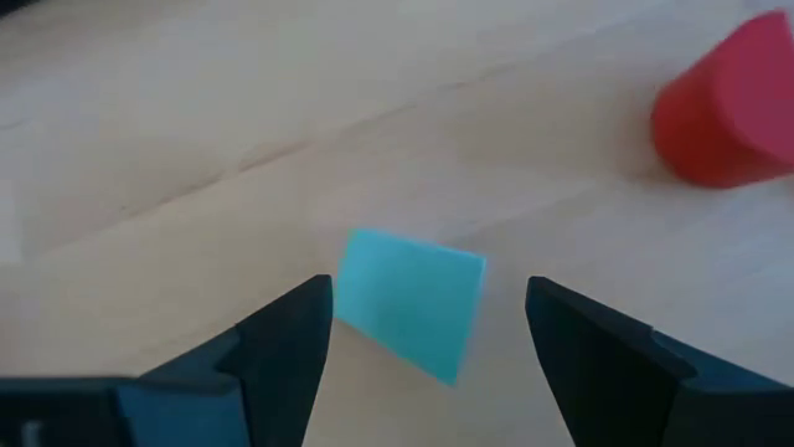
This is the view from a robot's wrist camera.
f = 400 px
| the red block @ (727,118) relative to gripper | Right: 2.6 inches, then up: 1.8 inches, then back: 0.0 inches |
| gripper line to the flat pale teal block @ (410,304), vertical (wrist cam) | Down: 0.1 inches |
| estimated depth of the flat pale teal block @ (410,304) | 4.2 inches |
